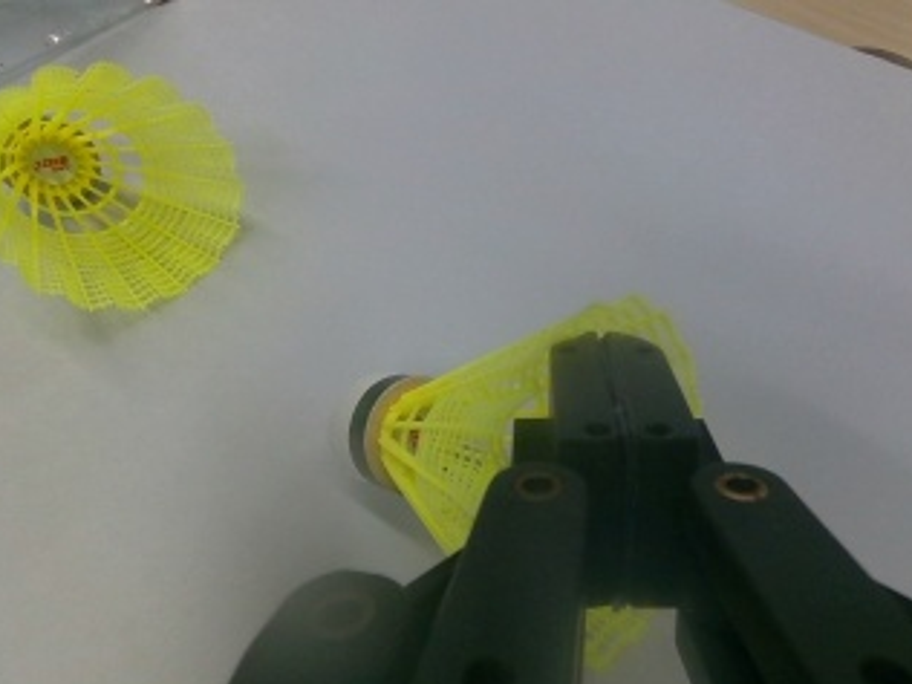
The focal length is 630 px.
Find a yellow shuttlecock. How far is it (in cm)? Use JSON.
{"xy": [102, 189], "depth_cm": 20.3}
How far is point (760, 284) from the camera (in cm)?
18.8
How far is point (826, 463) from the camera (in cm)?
15.8
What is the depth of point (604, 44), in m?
0.253
